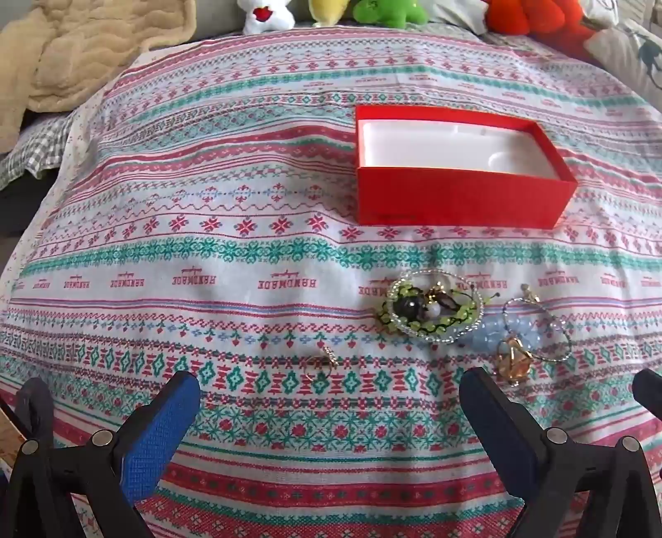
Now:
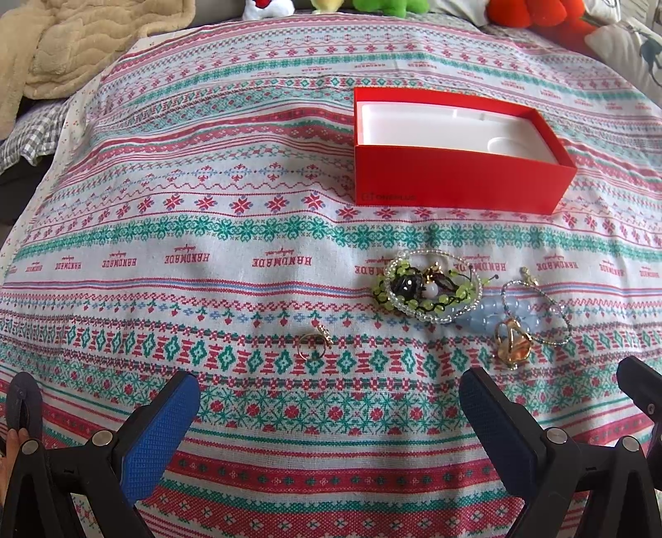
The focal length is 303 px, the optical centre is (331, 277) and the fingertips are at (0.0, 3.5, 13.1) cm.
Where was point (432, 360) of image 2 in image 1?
[434, 379]
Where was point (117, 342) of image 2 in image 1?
[126, 361]
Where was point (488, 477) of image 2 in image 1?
[488, 491]
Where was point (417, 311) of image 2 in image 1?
[419, 332]
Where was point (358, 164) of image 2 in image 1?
[360, 185]
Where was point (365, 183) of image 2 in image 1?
[368, 205]
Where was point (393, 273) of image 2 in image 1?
[396, 294]
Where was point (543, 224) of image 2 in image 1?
[544, 239]
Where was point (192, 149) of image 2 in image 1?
[196, 168]
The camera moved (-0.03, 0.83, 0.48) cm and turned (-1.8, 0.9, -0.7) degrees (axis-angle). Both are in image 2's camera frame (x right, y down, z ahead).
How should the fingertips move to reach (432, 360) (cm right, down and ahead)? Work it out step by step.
In image 1: (434, 379)
Lens distortion: small
Corrected for the turn = (434, 379) rotated by (1.8, -0.9, 0.7) degrees = (427, 369)
Disparity in y = 369 - 360 = 9 px, too small to triangulate
Estimated depth ≈ 17.2 cm
Right of the camera ≈ 6.1 cm
Down from the camera ≈ 5.1 cm
Offset = (right, down, depth) - fingertips = (6.1, 5.1, 17.2) - (0.0, 3.5, 13.1) = (6.1, 1.6, 4.1) cm
Would the fingertips close on that exact spot? no
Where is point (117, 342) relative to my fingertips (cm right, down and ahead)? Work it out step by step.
In image 1: (126, 361)
Lens distortion: too large to triangulate
Estimated depth ≈ 17.7 cm
Right of the camera ≈ -15.6 cm
Down from the camera ≈ 4.7 cm
Offset = (right, down, depth) - fingertips = (-15.6, 4.7, 17.7) - (0.0, 3.5, 13.1) = (-15.6, 1.2, 4.6) cm
Would the fingertips close on that exact spot? no
